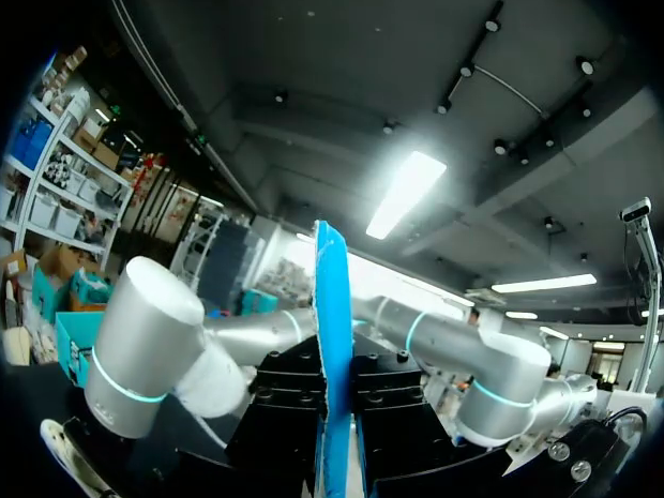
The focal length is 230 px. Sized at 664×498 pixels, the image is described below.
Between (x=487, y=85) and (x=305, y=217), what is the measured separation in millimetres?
4214

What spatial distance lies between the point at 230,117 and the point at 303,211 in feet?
8.925

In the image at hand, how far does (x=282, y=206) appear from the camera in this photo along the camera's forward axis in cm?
495.1

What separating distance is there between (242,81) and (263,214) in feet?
10.046

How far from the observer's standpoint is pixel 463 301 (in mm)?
4459

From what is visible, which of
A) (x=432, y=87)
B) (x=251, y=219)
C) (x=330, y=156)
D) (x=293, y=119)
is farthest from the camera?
(x=251, y=219)

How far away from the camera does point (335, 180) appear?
10.742ft

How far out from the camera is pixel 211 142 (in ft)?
8.892

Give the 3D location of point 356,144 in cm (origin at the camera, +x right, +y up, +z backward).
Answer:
(27.6, 123.3, -244.9)

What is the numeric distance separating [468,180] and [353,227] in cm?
265.7

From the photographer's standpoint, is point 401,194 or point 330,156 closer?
point 401,194

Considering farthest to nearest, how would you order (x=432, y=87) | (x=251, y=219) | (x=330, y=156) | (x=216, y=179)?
(x=251, y=219)
(x=216, y=179)
(x=330, y=156)
(x=432, y=87)

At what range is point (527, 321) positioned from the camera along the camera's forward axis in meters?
4.107

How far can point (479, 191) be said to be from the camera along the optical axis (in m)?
2.052

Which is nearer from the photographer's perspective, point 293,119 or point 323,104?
point 323,104

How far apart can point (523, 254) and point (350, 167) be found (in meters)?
2.869

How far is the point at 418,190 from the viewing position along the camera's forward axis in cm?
205.7

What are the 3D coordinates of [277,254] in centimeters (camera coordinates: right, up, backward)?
(-119.5, -11.7, -491.4)

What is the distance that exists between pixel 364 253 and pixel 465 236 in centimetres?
209.6

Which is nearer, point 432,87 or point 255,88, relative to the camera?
point 432,87

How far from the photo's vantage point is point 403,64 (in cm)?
127.9

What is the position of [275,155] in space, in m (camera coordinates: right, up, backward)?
(-0.891, 1.467, -3.282)

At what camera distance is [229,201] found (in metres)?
4.481
